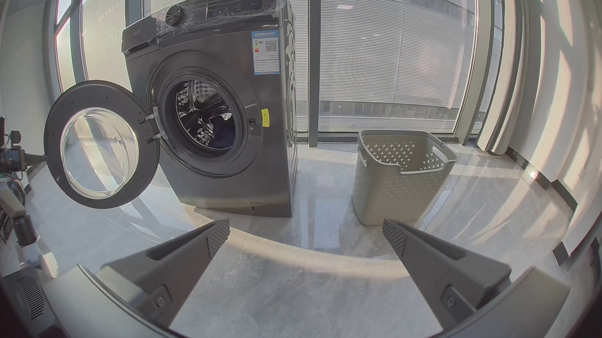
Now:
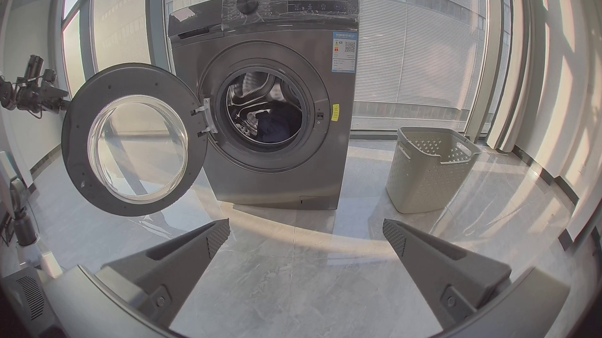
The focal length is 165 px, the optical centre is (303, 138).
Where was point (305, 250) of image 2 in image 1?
[252, 258]
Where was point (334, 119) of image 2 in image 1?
[265, 125]
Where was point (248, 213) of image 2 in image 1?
[206, 216]
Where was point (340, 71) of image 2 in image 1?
[263, 73]
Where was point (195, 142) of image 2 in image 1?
[145, 147]
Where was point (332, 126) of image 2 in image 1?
[265, 132]
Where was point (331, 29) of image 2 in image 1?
[249, 30]
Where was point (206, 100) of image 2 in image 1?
[155, 109]
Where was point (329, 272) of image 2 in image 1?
[271, 282]
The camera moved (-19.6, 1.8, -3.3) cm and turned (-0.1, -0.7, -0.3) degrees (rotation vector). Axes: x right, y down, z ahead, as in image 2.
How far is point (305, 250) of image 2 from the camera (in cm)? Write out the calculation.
In image 1: (252, 258)
Lens distortion: too large to triangulate
Estimated depth ≈ 55.7 cm
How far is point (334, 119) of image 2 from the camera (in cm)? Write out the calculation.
In image 1: (265, 125)
Lens distortion: small
Without the rotation = (265, 125) rotated by (0.1, 0.7, 0.3) degrees = (267, 125)
Parallax in x = 267 - 334 = -67 px
Pixels from centre = 267 - 303 = -36 px
Depth = (focal length · move right - pixels from centre · move ahead) / parallax = (165 · (-19.6) - (-36) · (-3.3)) / (-67) = (-3234 - 118.8) / (-67) = -3352.8 / (-67) = 50.0 cm
